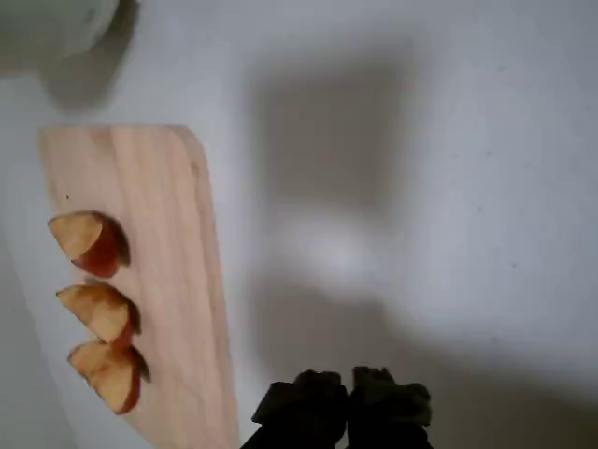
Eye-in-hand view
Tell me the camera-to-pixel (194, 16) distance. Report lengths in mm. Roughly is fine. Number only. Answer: 89
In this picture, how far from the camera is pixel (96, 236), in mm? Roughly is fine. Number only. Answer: 134
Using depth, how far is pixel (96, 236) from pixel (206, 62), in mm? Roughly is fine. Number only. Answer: 83
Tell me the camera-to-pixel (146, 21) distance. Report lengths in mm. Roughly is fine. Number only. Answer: 100
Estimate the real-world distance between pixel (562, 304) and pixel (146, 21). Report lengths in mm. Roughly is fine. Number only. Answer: 130
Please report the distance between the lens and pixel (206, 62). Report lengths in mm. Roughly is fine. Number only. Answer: 92
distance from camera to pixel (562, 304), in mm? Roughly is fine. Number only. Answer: 63
